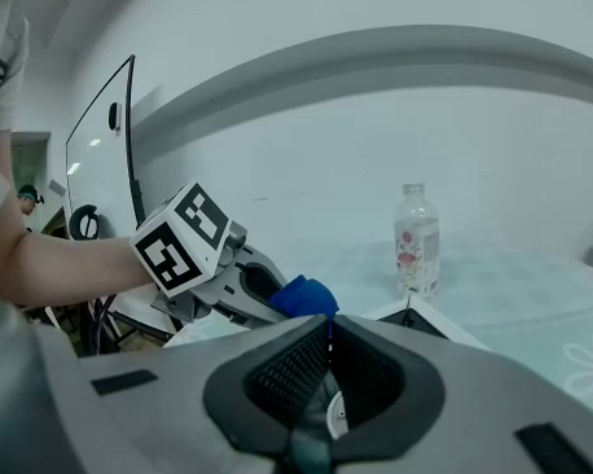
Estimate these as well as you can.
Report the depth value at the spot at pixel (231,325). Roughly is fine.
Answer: 41cm
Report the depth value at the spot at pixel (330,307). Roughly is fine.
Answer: 22cm
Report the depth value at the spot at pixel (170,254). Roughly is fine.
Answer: 16cm
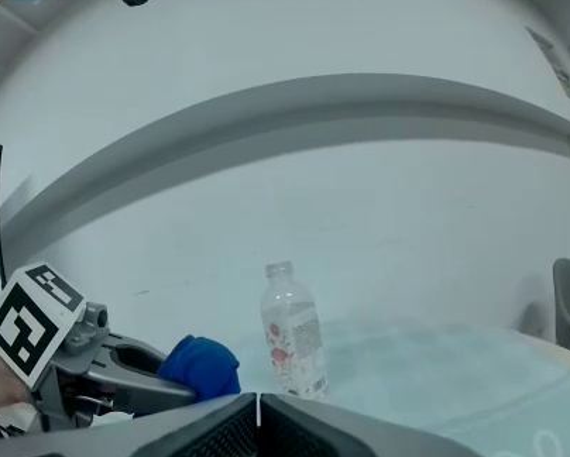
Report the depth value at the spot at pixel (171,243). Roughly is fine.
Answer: 68cm
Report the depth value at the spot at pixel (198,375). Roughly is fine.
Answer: 15cm
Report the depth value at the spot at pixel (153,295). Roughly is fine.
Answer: 66cm
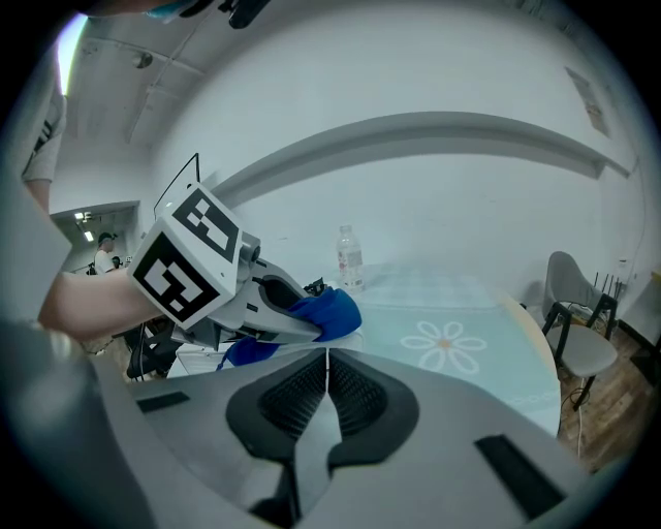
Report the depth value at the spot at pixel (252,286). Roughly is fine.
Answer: 14cm
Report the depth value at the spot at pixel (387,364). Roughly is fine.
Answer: 7cm
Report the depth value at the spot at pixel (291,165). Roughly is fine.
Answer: 87cm
